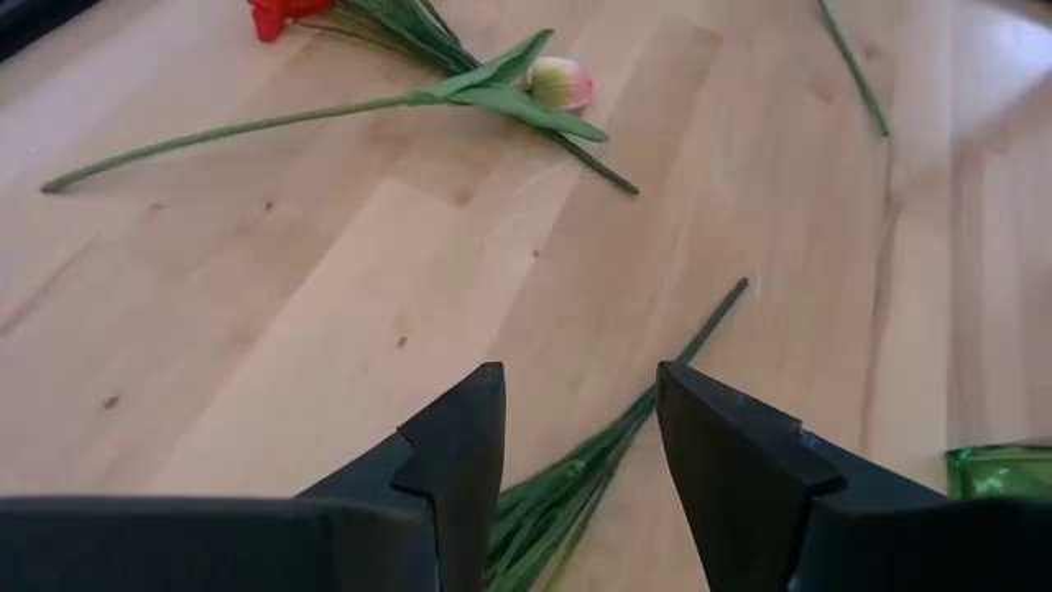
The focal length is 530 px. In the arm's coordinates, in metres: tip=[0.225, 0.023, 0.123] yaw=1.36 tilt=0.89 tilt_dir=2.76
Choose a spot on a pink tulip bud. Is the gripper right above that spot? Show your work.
Pink tulip bud: pixel (561, 83)
Where the gripper would land: (490, 504)
Offset right in the image ≈ 0.028 m
Offset up in the image ≈ 0.230 m
Image right, in the arm's axes = (cos(yaw), sin(yaw)) = (cos(1.36), sin(1.36)) = (0.209, 0.978)
Image up, in the arm's axes = (-sin(yaw), cos(yaw)) = (-0.978, 0.209)
Move = offset right · image right + offset up · image up = 0.028 · (0.209, 0.978) + 0.230 · (-0.978, 0.209) = (-0.219, 0.075) m
New position = tip + move = (0.225, 0.023) + (-0.219, 0.075) = (0.006, 0.098) m
Length of the move = √((-0.219)² + 0.075²) = 0.231 m
Lined up (within 0.02 m)? 0.231 ≥ 0.02, so no
